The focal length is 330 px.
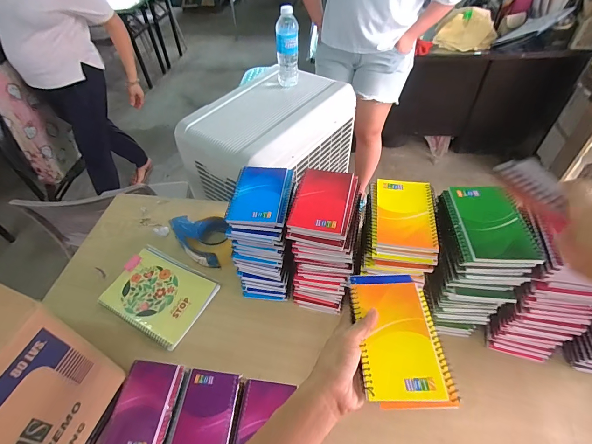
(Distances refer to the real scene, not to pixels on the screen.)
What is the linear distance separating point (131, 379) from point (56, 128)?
2.23 meters

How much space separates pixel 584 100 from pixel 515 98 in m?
0.37

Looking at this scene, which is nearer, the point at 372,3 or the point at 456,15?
the point at 372,3

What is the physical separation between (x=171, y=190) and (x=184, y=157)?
0.59m

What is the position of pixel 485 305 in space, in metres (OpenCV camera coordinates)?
(0.302, 0.134, 0.559)

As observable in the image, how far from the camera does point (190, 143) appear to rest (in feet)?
3.15

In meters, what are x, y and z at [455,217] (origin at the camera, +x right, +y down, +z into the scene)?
(0.226, -0.008, 0.488)

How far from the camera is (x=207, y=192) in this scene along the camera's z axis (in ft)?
3.45

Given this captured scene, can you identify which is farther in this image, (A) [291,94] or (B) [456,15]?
(B) [456,15]

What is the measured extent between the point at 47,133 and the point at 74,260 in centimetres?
169.3

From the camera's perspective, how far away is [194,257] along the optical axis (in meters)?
0.75

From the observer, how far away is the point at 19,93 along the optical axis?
1658mm

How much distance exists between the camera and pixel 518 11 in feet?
6.50

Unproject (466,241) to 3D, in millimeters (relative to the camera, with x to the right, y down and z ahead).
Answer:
(224, 25, 456)

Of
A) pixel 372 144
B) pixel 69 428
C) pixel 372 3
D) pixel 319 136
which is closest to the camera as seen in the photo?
pixel 69 428

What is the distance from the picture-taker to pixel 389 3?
53.95 inches

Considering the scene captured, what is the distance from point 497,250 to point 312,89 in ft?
2.54

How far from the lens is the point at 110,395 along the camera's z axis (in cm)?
51.4

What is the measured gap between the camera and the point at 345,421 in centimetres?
52.6

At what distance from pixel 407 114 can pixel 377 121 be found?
925 mm

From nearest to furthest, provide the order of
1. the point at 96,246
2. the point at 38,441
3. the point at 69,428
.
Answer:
the point at 38,441 < the point at 69,428 < the point at 96,246

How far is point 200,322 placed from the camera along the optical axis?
2.190 feet
